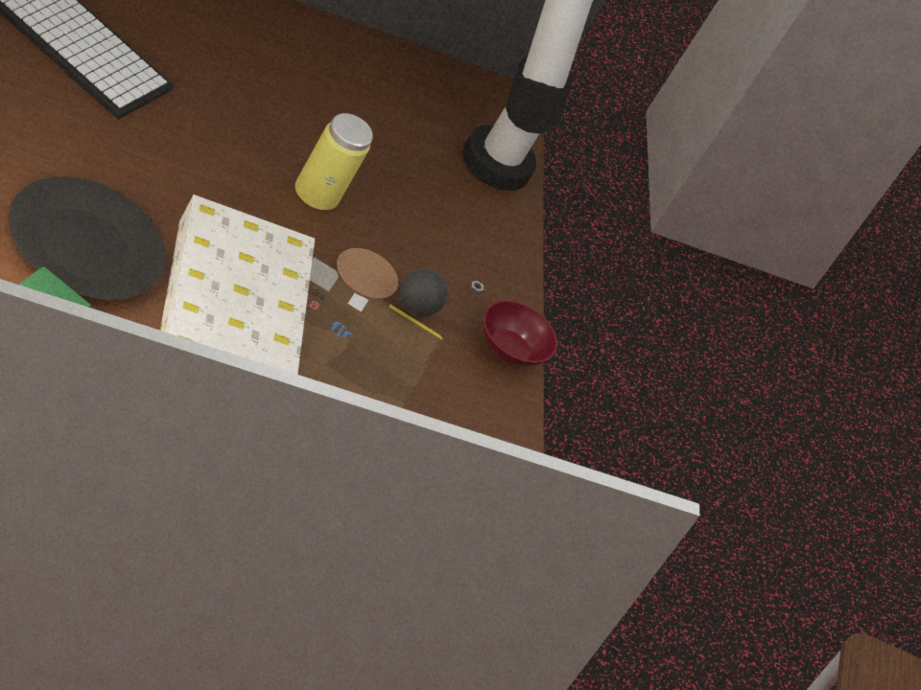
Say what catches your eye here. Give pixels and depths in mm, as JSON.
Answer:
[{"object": "ball", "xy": [423, 292], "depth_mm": 4378}, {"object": "box", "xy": [239, 285], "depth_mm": 4223}]

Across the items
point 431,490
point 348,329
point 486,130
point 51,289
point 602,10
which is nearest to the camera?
point 431,490

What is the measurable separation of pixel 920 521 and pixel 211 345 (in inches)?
81.64

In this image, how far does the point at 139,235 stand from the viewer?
4.276m

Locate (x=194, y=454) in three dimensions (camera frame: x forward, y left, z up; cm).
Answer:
(367.9, 32.8, -13.5)

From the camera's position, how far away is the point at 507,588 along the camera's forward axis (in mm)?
3847

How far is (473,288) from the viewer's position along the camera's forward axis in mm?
4511

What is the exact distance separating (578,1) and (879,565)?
5.226 feet

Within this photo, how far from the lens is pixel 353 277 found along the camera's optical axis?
442.0 centimetres

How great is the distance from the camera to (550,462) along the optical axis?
12.108 feet

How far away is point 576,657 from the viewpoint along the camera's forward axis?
12.939ft

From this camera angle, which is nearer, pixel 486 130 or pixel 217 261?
pixel 217 261

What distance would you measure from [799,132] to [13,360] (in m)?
2.566

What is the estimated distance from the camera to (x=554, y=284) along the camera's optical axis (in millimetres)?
5762

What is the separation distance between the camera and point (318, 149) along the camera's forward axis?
4436 millimetres

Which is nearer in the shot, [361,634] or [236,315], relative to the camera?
[361,634]

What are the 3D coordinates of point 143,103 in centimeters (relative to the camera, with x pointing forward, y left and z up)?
(447.0, 47.5, 36.3)

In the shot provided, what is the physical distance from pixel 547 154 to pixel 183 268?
6.331 feet
